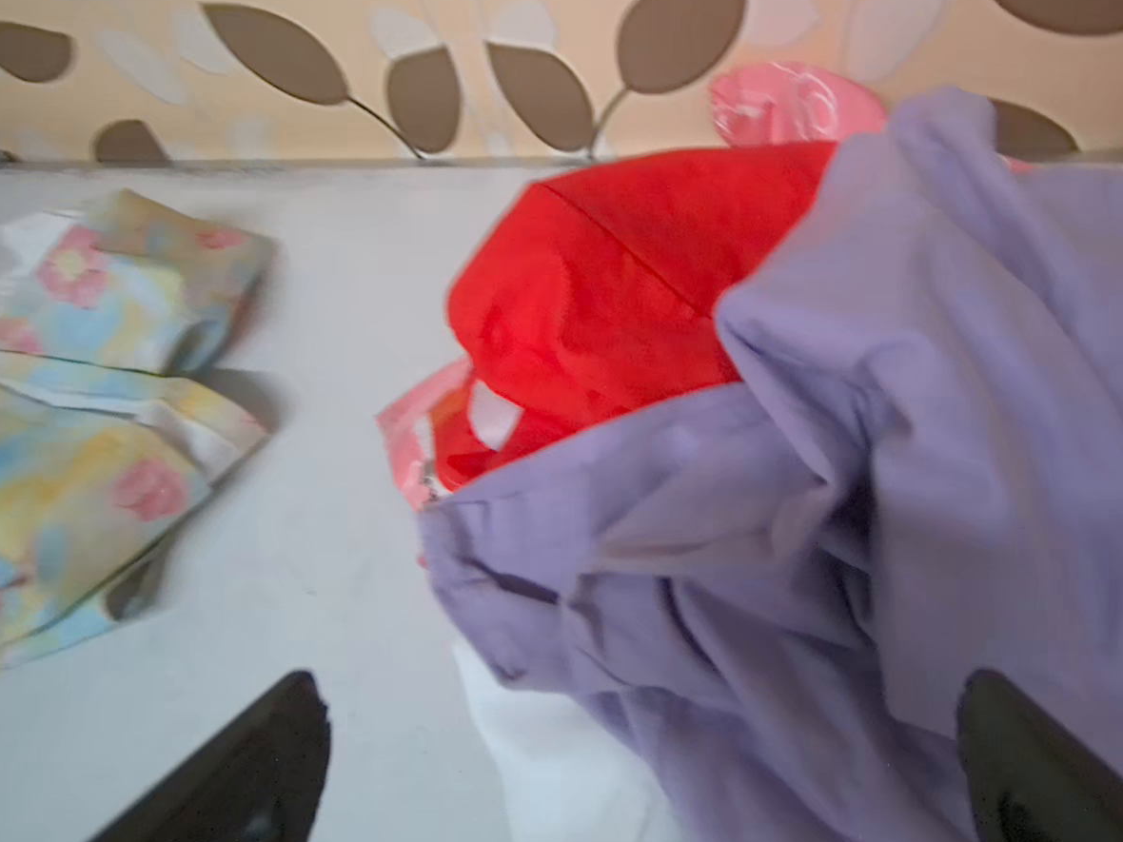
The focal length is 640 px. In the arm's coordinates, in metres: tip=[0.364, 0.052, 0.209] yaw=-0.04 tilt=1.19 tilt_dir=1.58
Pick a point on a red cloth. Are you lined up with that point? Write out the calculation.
Red cloth: pixel (599, 273)
Spot straight below the gripper: (681, 824)
Offset right in the picture ~ -0.021 m
Offset up in the picture ~ 0.170 m
Picture right, in the arm's axes = (cos(yaw), sin(yaw)) = (cos(-0.04), sin(-0.04)) = (0.999, -0.040)
Picture up, in the arm's axes = (-sin(yaw), cos(yaw)) = (0.040, 0.999)
Move = offset right * picture right + offset up * picture up = -0.021 * (0.999, -0.040) + 0.170 * (0.040, 0.999) = (-0.014, 0.171) m
Target = tip + move = (0.364, 0.052) + (-0.014, 0.171) = (0.350, 0.223) m
Distance to move = sqrt((-0.014)**2 + 0.171**2) = 0.172 m
Lined up (within 0.02 m)? 0.172 >= 0.02, so no
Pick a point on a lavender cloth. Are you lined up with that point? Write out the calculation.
Lavender cloth: pixel (1119, 440)
Spot straight below the gripper: (681, 824)
Offset right in the picture ~ 0.136 m
Offset up in the picture ~ 0.079 m
Picture right, in the arm's axes = (cos(yaw), sin(yaw)) = (cos(-0.04), sin(-0.04)) = (0.999, -0.040)
Picture up, in the arm's axes = (-sin(yaw), cos(yaw)) = (0.040, 0.999)
Move = offset right * picture right + offset up * picture up = 0.136 * (0.999, -0.040) + 0.079 * (0.040, 0.999) = (0.139, 0.073) m
Target = tip + move = (0.364, 0.052) + (0.139, 0.073) = (0.503, 0.125) m
Distance to move = sqrt(0.139**2 + 0.073**2) = 0.157 m
Lined up (within 0.02 m)? 0.157 >= 0.02, so no
